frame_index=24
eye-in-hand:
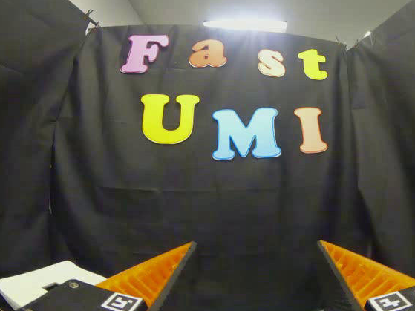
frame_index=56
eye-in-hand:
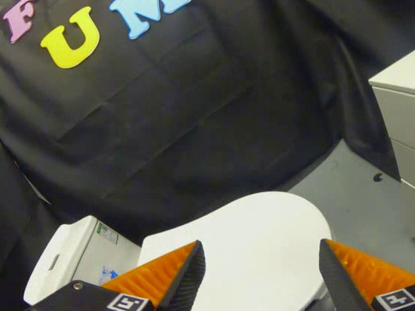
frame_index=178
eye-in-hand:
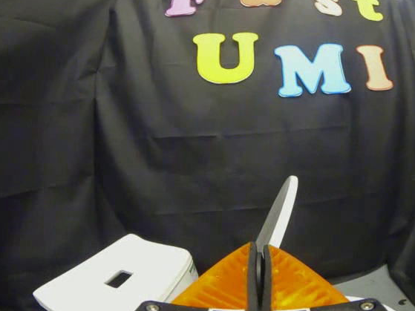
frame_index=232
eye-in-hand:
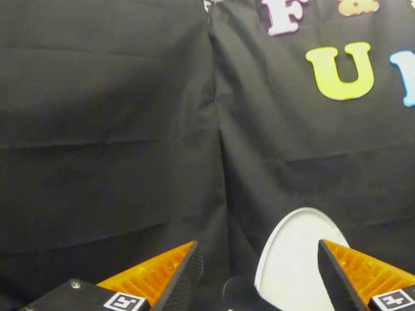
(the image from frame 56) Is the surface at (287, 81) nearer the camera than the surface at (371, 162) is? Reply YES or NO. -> NO.
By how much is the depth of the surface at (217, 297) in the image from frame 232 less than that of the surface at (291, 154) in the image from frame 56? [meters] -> 0.29
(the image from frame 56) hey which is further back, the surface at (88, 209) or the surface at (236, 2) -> surface at (88, 209)
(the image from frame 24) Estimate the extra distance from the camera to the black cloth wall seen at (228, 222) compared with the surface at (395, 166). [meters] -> 0.31
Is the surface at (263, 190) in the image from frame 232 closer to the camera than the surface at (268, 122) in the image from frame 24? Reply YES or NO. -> YES.
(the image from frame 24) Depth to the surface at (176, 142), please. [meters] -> 1.33
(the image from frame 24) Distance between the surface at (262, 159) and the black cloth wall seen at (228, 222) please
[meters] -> 0.43
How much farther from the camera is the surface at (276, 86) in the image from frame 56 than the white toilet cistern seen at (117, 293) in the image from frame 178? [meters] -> 0.77
